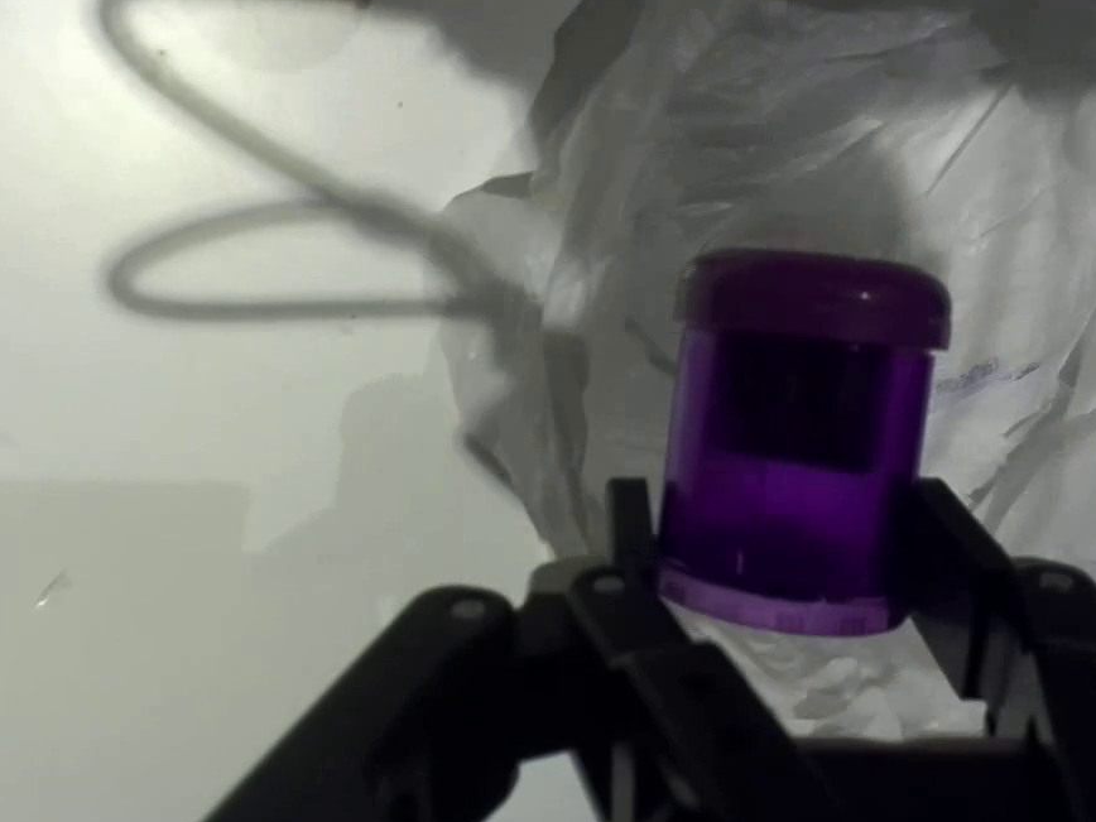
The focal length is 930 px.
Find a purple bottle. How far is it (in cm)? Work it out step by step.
Location: (815, 331)
Edges: (776, 629), (821, 256)
Span in pixels = √((821 - 776)² + (629 - 256)²) = 376 px
True span ≈ 5.9 cm
Distance = focal length · true span / span in pixels = 930 · 5.9 / 376 = 14.6 cm
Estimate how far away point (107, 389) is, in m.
0.293
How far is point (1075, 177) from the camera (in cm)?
34.0
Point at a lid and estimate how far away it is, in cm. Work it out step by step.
Location: (753, 291)
Edges: (682, 283), (950, 309)
Span in pixels = √((950 - 682)² + (309 - 283)²) = 269 px
True span ≈ 4.3 cm
Distance = focal length · true span / span in pixels = 930 · 4.3 / 269 = 14.9 cm
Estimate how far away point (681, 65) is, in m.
0.253
